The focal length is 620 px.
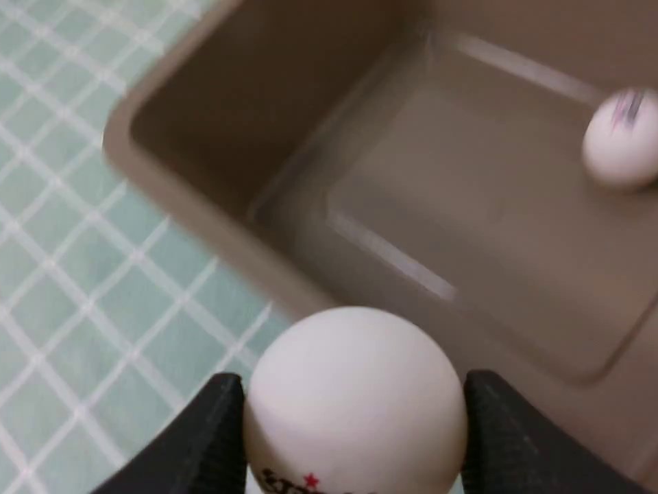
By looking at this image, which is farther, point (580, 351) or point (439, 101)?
point (439, 101)

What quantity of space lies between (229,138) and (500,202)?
0.144 m

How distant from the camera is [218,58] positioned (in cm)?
31.1

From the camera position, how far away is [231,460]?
103 mm

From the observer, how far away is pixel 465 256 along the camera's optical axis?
306 millimetres

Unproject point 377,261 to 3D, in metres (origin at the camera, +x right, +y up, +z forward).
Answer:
(0.025, -0.008, 0.321)

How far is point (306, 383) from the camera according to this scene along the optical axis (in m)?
0.096

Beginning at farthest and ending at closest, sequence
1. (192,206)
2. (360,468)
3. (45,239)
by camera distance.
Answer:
(45,239)
(192,206)
(360,468)

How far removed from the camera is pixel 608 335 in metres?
0.269

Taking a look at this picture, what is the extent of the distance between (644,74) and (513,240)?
110mm

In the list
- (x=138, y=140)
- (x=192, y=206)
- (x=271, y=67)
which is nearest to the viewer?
(x=192, y=206)

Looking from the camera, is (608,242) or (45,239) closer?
(608,242)

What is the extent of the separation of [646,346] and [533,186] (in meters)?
0.093

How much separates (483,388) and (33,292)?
35.7cm

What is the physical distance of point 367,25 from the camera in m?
0.370

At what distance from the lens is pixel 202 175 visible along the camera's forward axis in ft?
1.059

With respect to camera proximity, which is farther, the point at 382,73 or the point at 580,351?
the point at 382,73

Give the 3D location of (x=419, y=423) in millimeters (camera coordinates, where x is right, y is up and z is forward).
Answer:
(13, -26, 92)

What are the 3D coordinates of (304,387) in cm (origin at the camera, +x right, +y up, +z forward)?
(-0.4, -2.2, 9.5)

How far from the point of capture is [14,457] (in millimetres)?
342

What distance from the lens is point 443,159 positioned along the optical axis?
336mm

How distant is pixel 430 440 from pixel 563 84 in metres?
0.289

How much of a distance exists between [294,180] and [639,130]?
0.179m
